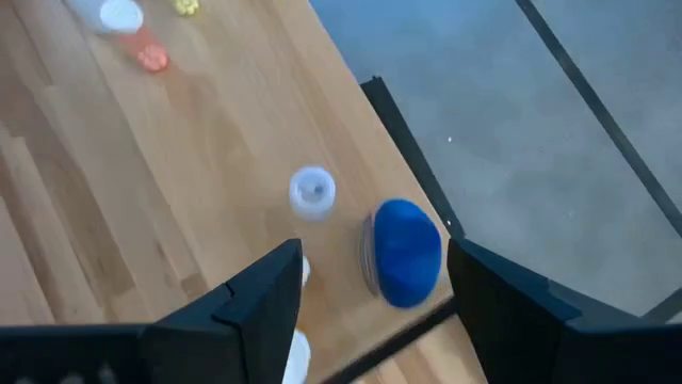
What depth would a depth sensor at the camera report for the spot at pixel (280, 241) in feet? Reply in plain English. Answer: In camera coordinates, the spot at pixel (280, 241) has a depth of 0.9 ft.
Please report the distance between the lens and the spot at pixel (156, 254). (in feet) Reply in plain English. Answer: The spot at pixel (156, 254) is at a depth of 1.4 ft.
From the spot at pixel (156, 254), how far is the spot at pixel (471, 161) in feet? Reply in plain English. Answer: Going straight from the spot at pixel (156, 254) to the spot at pixel (471, 161) covers 4.2 ft.
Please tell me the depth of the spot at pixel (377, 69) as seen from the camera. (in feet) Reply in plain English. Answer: The spot at pixel (377, 69) sits 4.8 ft from the camera.
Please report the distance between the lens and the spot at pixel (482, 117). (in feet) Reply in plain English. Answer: In camera coordinates, the spot at pixel (482, 117) has a depth of 4.9 ft.
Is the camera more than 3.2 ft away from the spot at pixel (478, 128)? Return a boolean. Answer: true
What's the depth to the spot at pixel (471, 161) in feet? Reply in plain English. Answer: The image puts the spot at pixel (471, 161) at a depth of 4.7 ft.
